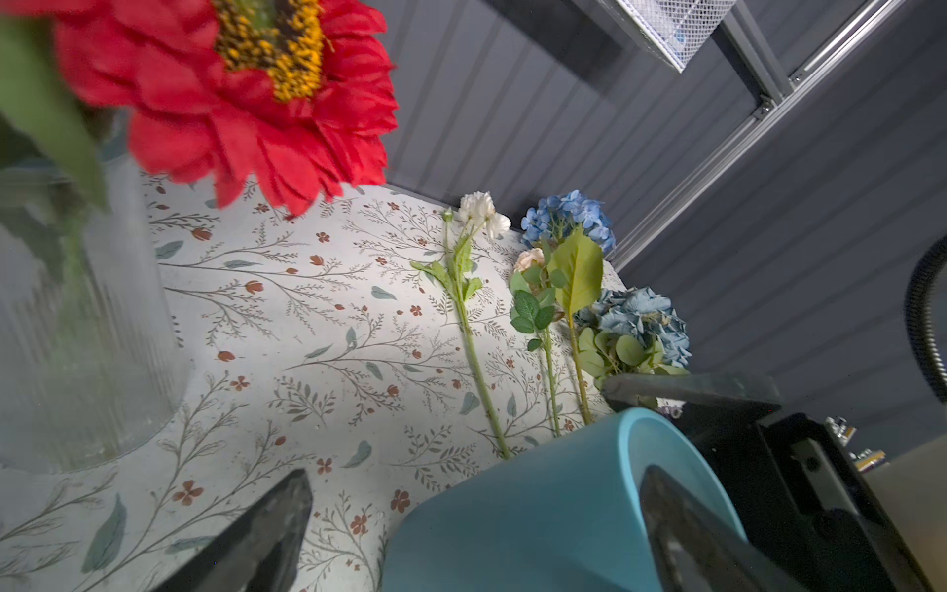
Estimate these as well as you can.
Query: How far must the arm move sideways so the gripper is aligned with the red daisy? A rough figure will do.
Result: Looks like 5 cm left.
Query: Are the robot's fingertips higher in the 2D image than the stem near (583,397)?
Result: No.
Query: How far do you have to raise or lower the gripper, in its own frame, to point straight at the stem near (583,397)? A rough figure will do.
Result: For the arm to point straight at the stem near (583,397), its up/down shift in the gripper's frame is 24 cm down.
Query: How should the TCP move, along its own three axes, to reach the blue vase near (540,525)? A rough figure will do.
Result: Go 3 cm right, 6 cm down and 2 cm forward.
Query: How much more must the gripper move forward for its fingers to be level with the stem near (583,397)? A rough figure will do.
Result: 30 cm.
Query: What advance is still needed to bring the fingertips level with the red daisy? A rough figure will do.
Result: Looks like 3 cm.
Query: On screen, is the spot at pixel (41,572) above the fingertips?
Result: No.
